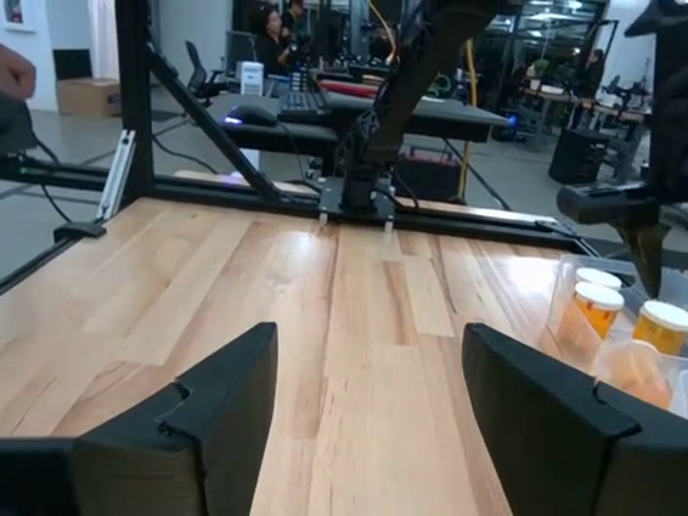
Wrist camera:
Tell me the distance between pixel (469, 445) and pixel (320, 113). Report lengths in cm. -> 97.3 cm
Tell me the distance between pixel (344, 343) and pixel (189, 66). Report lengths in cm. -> 522.7 cm
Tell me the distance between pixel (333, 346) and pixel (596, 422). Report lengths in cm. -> 39.9 cm
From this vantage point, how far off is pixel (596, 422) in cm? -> 6.3 cm
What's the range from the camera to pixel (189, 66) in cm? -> 492.8 cm
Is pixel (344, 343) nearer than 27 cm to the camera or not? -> Nope
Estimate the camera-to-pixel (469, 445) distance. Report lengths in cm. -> 36.1 cm
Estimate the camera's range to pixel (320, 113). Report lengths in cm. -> 117.3 cm
